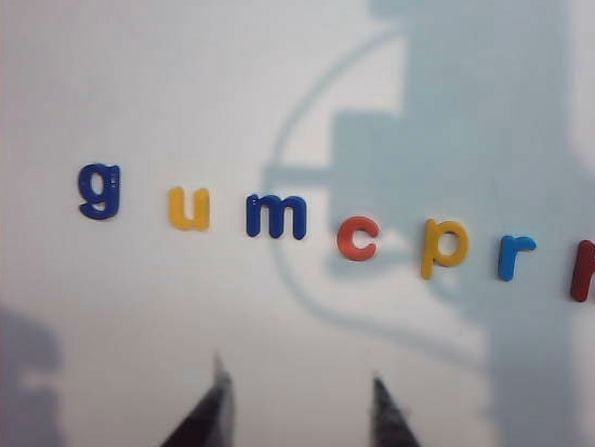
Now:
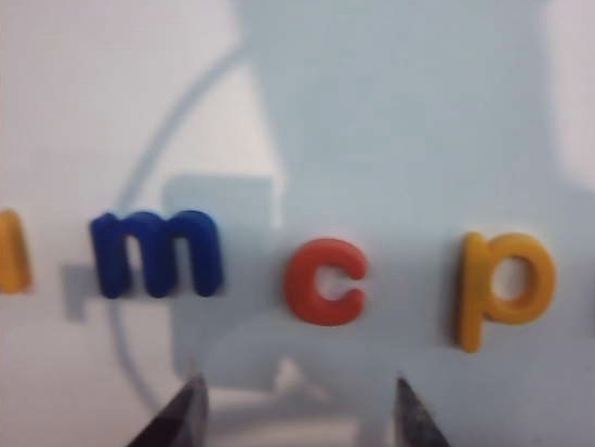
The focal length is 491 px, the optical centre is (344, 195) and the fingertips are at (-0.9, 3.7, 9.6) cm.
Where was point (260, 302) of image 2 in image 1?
[324, 245]
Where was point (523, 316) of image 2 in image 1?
[452, 262]
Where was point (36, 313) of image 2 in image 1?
[209, 241]
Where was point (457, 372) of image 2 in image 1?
[419, 291]
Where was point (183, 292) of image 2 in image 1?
[287, 237]
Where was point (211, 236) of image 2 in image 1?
[304, 210]
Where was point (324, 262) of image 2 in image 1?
[358, 228]
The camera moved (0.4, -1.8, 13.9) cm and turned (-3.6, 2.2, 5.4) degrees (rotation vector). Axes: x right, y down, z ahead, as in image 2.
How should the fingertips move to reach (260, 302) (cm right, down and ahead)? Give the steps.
Same point in image 1: (324, 245)
Lens distortion: small
With the camera's turn undone = (324, 245) rotated by (3.6, -2.2, -5.4) degrees = (309, 217)
Parallax in y = 217 - 302 = -85 px
Pixels from centre = 217 - 195 = 22 px
Depth = (focal length * move down - pixels from centre * move ahead) / parallax = (491 * (-1.8) - 22 * 13.9) / (-85) = (-883.8 - 305.8) / (-85) = -1189.6 / (-85) = 14.0 cm
Right of the camera = (x - centre x) * depth / focal length = (260 - 344) * 14.0 / 491 = -2.4 cm
Down from the camera = (y - centre y) * depth / focal length = (302 - 195) * 14.0 / 491 = 3.1 cm
From the fingertips = (right, down, depth) - fingertips = (-2.4, 3.1, 14.0) - (-0.9, 3.7, 9.6) = (-1.5, -0.6, 4.4) cm
Would the fingertips close on that exact spot? no
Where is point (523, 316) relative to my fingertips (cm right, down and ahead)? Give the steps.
Same point in image 1: (452, 262)
Lens distortion: small
With the camera's turn undone = (452, 262) rotated by (3.6, -2.2, -5.4) degrees = (436, 221)
Parallax in y = 221 - 316 = -95 px
Pixels from centre = 221 - 195 = 26 px
Depth = (focal length * move down - pixels from centre * move ahead) / parallax = (491 * (-1.8) - 26 * 13.9) / (-95) = (-883.8 - 361.4) / (-95) = -1245.2 / (-95) = 13.1 cm
Right of the camera = (x - centre x) * depth / focal length = (523 - 344) * 13.1 / 491 = 4.8 cm
Down from the camera = (y - centre y) * depth / focal length = (316 - 195) * 13.1 / 491 = 3.2 cm
From the fingertips = (right, down, depth) - fingertips = (4.8, 3.2, 13.1) - (-0.9, 3.7, 9.6) = (5.7, -0.5, 3.5) cm
Would the fingertips close on that exact spot? no
